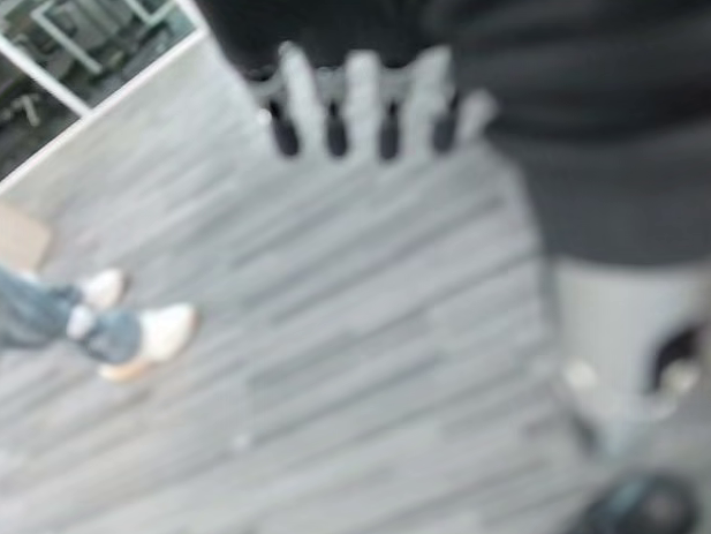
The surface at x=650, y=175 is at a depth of 0.11 m.
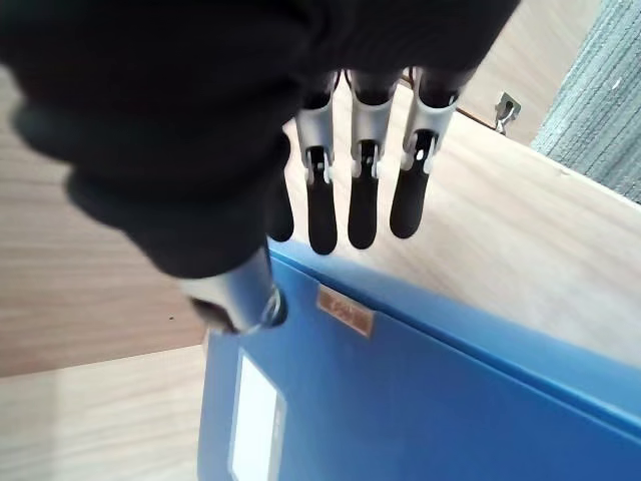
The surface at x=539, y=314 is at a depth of 0.14 m.
